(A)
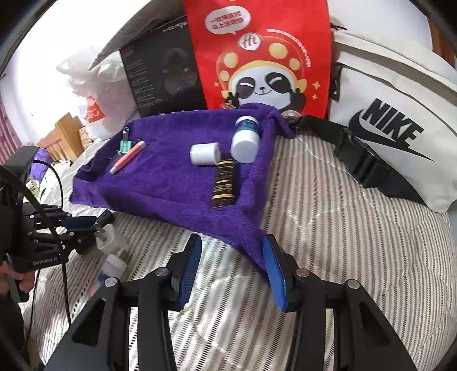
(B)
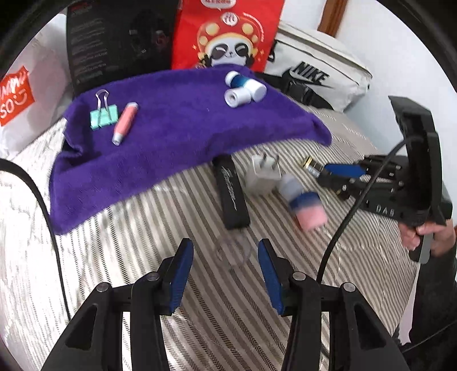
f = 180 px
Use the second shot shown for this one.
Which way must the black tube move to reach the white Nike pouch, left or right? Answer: right
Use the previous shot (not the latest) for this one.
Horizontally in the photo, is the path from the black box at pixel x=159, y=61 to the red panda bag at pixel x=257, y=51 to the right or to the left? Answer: right
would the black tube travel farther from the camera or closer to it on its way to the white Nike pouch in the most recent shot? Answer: farther
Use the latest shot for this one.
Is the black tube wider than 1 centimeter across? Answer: yes
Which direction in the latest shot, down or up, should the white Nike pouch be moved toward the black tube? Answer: down
